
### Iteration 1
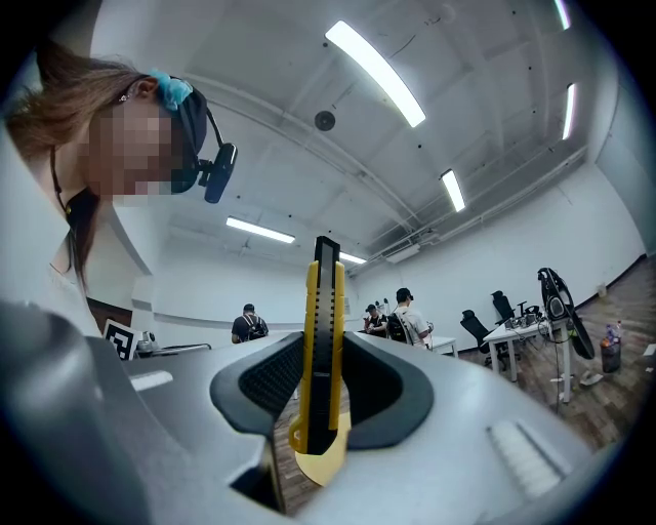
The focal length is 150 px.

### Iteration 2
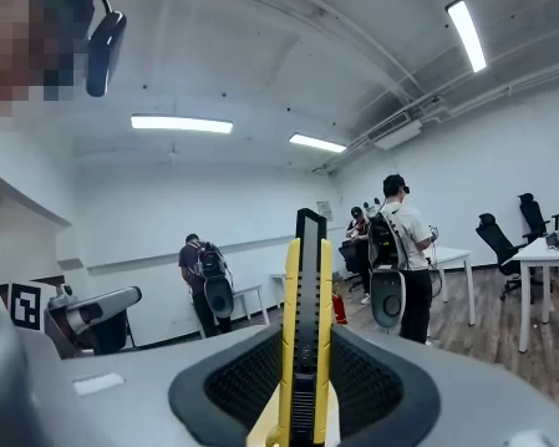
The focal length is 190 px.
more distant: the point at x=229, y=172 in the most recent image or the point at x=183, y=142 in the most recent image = The point at x=229, y=172 in the most recent image
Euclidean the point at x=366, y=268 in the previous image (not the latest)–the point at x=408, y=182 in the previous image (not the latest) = 2.9 m
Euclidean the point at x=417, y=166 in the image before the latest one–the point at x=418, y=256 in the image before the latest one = 2.2 m
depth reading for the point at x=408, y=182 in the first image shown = 2.5 m
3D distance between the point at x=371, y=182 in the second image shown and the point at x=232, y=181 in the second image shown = 2.8 m
